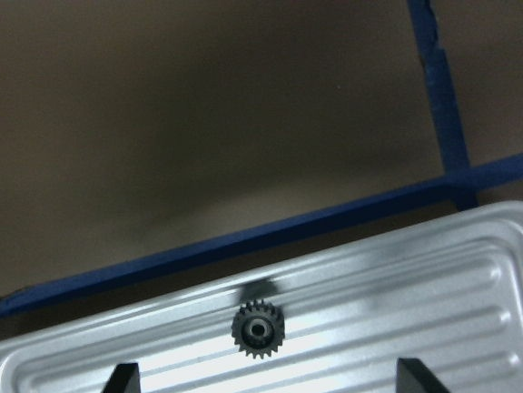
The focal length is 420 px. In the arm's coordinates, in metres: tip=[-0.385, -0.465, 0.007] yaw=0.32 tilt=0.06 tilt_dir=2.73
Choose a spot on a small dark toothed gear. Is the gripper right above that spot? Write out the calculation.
Small dark toothed gear: at (258, 328)
Going straight down, the gripper lands at: (265, 363)
Gap right in the picture ≈ -0.002 m
Gap up in the picture ≈ 0.012 m
Picture right, in the arm's axes = (cos(yaw), sin(yaw)) = (cos(0.32), sin(0.32)) = (0.949, 0.315)
Picture up, in the arm's axes = (-sin(yaw), cos(yaw)) = (-0.315, 0.949)
Move = gap right * picture right + gap up * picture up = -0.002 * (0.949, 0.315) + 0.012 * (-0.315, 0.949) = (-0.006, 0.011) m
New position = tip + move = (-0.385, -0.465) + (-0.006, 0.011) = (-0.391, -0.454) m
Length of the move = sqrt((-0.006)^2 + 0.011^2) = 0.013 m
Lined up (within 0.02 m)? 0.013 < 0.02, so yes
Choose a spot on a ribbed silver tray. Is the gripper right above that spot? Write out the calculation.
Ribbed silver tray: at (423, 292)
Going straight down, the gripper lands at: (265, 363)
Gap right in the picture ≈ 0.066 m
Gap up in the picture ≈ 0.024 m
Picture right, in the arm's axes = (cos(yaw), sin(yaw)) = (cos(0.32), sin(0.32)) = (0.949, 0.315)
Picture up, in the arm's axes = (-sin(yaw), cos(yaw)) = (-0.315, 0.949)
Move = gap right * picture right + gap up * picture up = 0.066 * (0.949, 0.315) + 0.024 * (-0.315, 0.949) = (0.055, 0.044) m
New position = tip + move = (-0.385, -0.465) + (0.055, 0.044) = (-0.330, -0.421) m
Length of the move = sqrt(0.055^2 + 0.044^2) = 0.070 m
Lined up (within 0.02 m)? 0.070 >= 0.02, so no
